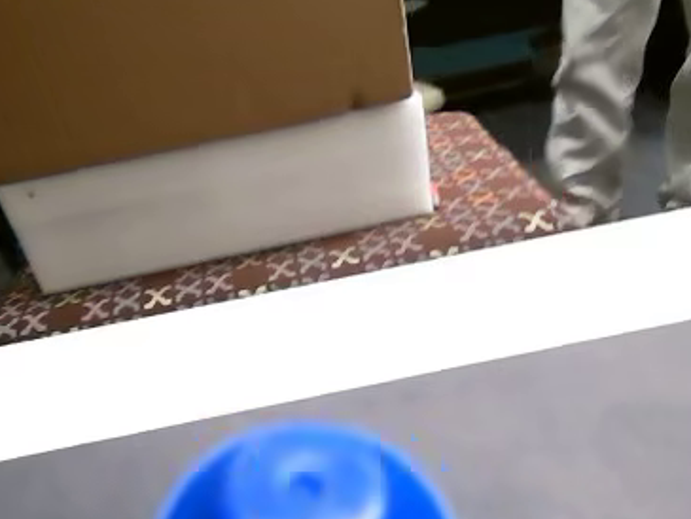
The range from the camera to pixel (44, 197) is 599 mm.
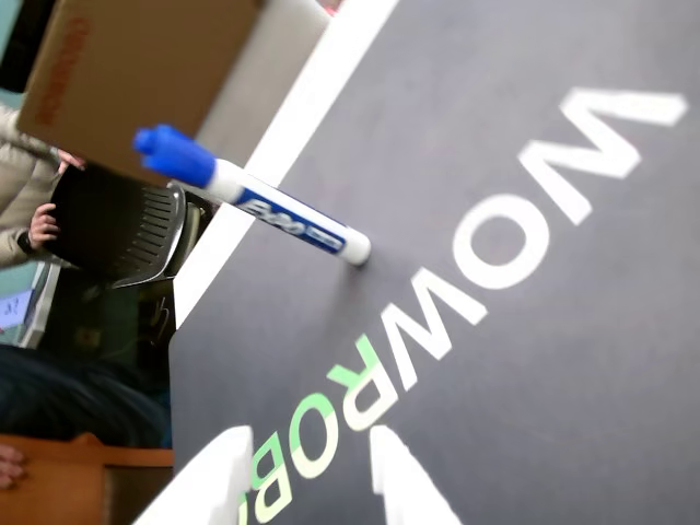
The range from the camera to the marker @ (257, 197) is 169 mm.
